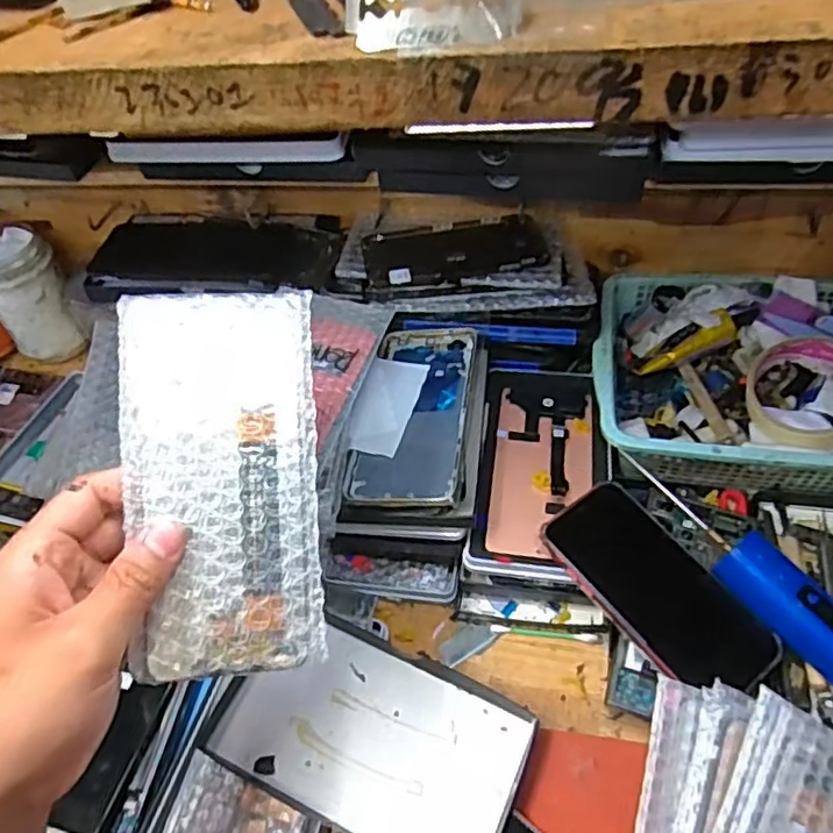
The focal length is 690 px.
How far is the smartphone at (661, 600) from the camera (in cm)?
44.7
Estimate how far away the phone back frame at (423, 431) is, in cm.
50.5
